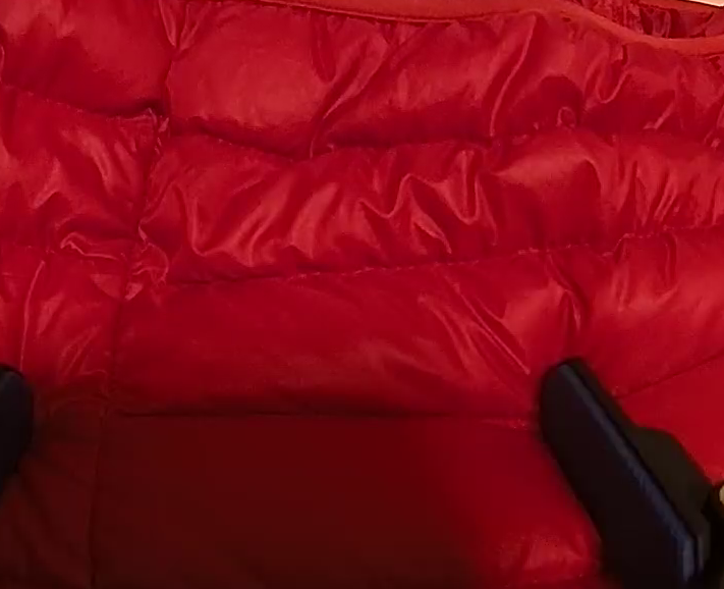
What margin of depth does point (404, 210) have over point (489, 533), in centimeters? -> 2.3 cm
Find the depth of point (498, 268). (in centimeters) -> 12.5 cm
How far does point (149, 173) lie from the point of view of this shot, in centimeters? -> 12.3 cm
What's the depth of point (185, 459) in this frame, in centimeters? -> 10.5 cm
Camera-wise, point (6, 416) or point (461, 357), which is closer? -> Point (6, 416)
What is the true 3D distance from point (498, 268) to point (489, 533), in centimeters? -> 5.2 cm
